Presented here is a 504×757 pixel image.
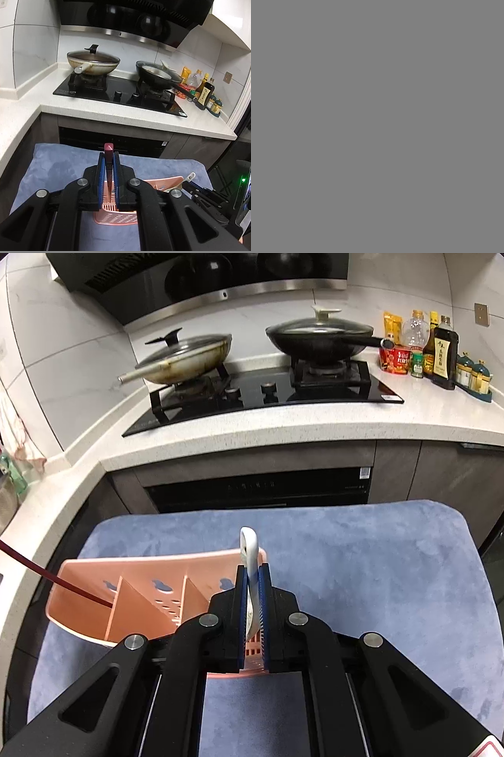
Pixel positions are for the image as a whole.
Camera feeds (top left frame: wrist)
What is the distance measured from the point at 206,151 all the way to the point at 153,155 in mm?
433

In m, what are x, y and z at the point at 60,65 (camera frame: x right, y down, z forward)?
(-0.511, -0.489, 0.909)

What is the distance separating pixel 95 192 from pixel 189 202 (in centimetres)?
5.4

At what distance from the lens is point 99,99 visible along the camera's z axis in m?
0.64

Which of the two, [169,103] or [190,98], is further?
[169,103]

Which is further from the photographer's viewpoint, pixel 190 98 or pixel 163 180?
pixel 190 98

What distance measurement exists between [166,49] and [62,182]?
41.87 inches

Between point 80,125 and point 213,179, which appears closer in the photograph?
point 80,125

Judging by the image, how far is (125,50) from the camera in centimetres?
91.9

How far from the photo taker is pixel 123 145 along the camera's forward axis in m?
0.70

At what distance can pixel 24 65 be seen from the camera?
0.46 m

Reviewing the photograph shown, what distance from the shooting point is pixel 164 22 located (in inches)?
26.25

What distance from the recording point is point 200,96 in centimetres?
94.4

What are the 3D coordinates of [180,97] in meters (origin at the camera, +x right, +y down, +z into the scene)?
(0.451, -0.225, 1.015)

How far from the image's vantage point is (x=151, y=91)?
0.83m

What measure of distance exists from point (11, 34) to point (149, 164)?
756mm

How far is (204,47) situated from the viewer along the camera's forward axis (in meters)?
0.91
